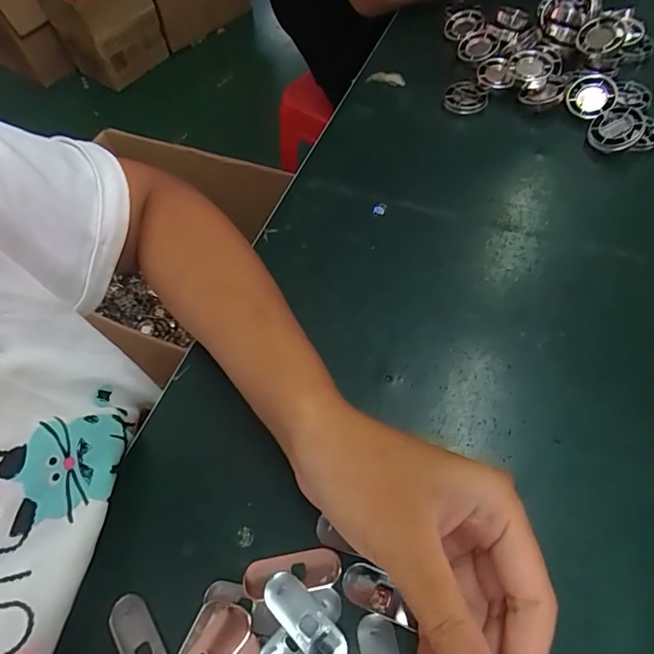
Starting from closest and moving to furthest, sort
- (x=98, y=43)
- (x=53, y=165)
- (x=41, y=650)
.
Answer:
(x=41, y=650) < (x=53, y=165) < (x=98, y=43)

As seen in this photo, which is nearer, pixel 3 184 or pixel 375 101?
pixel 3 184

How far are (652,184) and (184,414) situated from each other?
397 mm

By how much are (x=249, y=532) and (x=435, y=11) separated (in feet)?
1.82

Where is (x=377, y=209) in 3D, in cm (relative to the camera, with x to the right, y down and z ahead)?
(4.0, -9.3, 36.9)

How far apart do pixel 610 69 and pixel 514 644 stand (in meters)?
0.48

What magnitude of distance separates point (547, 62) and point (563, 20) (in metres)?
0.06

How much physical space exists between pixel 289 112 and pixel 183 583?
915 millimetres

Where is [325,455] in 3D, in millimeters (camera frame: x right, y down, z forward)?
(-1, 53, 194)

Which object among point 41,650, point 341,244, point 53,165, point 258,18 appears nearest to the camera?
point 41,650

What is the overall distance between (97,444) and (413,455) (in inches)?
6.71

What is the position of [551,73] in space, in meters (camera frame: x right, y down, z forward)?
(0.205, -0.231, 0.420)

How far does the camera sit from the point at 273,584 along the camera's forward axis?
0.793 ft

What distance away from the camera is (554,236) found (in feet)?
1.13

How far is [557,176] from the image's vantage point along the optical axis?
14.77 inches

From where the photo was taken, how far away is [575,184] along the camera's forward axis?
1.219 ft

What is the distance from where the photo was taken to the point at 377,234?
36.0 centimetres

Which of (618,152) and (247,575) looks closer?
(247,575)

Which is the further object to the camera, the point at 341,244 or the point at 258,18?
the point at 258,18

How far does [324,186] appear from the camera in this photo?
0.38 m

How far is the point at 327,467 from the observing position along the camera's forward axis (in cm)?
19.1

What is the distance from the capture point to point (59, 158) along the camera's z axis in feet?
0.88

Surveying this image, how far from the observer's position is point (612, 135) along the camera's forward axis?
373mm
